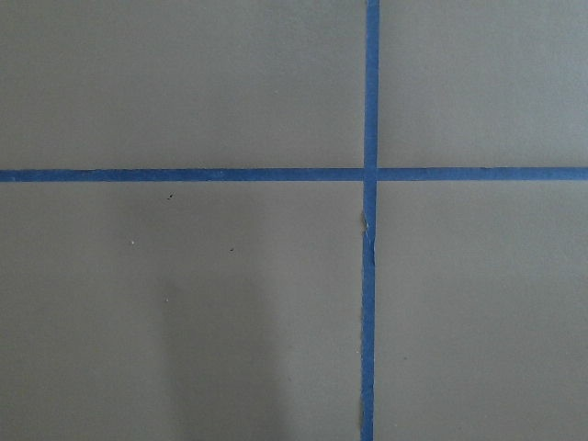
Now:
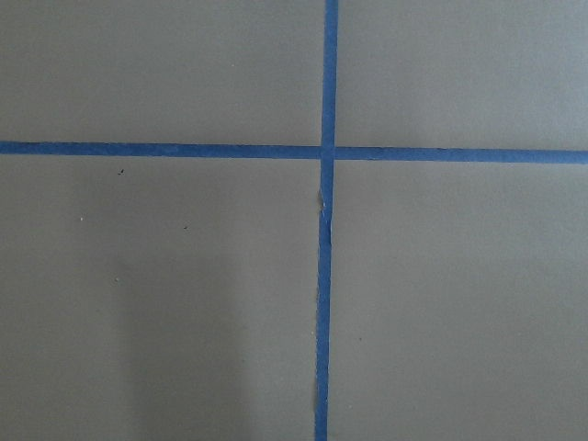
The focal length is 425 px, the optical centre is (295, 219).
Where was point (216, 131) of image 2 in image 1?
[260, 156]
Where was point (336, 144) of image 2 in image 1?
[379, 166]
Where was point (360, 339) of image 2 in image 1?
[405, 358]
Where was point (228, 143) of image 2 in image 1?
[272, 167]
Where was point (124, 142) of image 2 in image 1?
[172, 168]
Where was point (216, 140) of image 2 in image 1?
[261, 164]
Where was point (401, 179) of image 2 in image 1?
[444, 199]
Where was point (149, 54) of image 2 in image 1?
[195, 83]
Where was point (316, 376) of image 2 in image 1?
[361, 394]
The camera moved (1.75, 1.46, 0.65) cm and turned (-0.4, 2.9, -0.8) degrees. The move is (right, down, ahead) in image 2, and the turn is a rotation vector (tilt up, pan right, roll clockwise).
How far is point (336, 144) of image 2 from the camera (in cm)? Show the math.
In image 1: (379, 166)
Lens distortion: small
Corrected for the turn = (379, 166) rotated by (0.4, -2.9, 0.8) degrees = (358, 164)
Disparity in x = 358 − 336 = 22 px
Pixels from centre = 358 − 295 = 63 px
Depth = (focal length × move right − pixels from centre × move ahead) ÷ disparity = (425 × 1.75 − 63 × 0.65) ÷ 22 = (743.75 − 40.95) ÷ 22 = 702.8 ÷ 22 = 31.9 cm
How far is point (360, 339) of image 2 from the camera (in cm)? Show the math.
In image 1: (405, 358)
Lens distortion: small
Corrected for the turn = (405, 358) rotated by (0.4, -2.9, 0.8) degrees = (380, 354)
Disparity in x = 380 − 360 = 20 px
Pixels from centre = 380 − 295 = 85 px
Depth = (focal length × move right − pixels from centre × move ahead) ÷ disparity = (425 × 1.75 − 85 × 0.65) ÷ 20 = (743.75 − 55.25) ÷ 20 = 688.5 ÷ 20 = 34.4 cm
